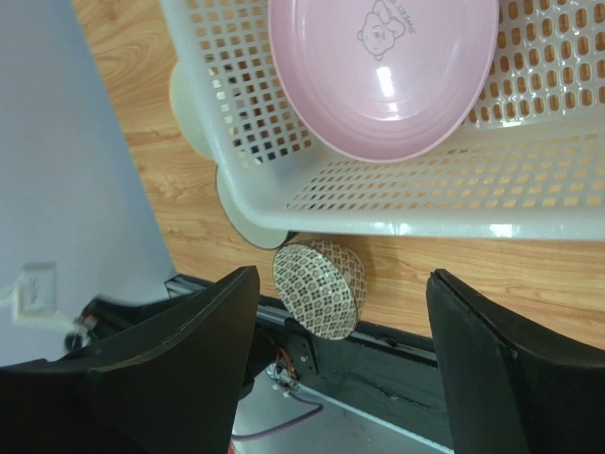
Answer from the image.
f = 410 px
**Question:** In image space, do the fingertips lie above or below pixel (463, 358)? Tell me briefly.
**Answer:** The fingertips appear above pixel (463, 358) in the picture.

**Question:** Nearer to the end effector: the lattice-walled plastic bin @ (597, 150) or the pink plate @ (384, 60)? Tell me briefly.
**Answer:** It's the lattice-walled plastic bin.

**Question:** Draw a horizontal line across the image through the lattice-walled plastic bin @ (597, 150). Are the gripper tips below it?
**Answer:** Yes.

